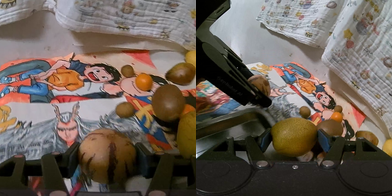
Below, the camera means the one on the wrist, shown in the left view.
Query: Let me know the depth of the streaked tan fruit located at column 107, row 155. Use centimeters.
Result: 12.3
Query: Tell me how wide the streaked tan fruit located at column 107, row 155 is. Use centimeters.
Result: 4.7
